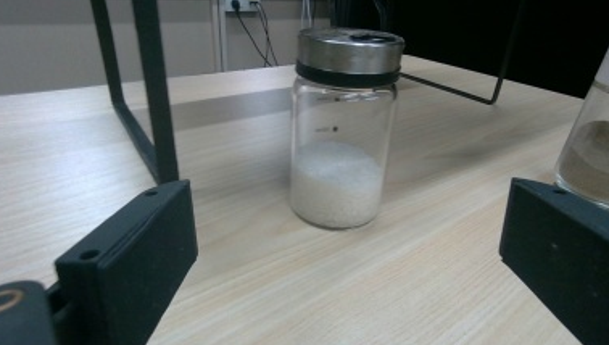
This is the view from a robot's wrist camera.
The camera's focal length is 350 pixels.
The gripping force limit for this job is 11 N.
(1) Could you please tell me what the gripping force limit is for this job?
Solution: The gripping force limit is 11 N.
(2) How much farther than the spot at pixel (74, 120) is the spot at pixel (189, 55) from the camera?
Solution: 94.9 cm
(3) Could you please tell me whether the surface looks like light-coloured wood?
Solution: Yes, it does.
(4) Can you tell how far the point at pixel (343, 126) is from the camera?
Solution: 21.8 cm
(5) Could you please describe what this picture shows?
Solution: A gripper's two dark jaws are open in front of a glass jar of white grains on a light wooden surface, with another glass container partly visible at the right.
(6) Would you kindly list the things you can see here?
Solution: I can see a glass jar with a metal lid, part of another glass container, black metal frames, dark gripper jaws, a wooden surface, and some cables and a socket in the background.
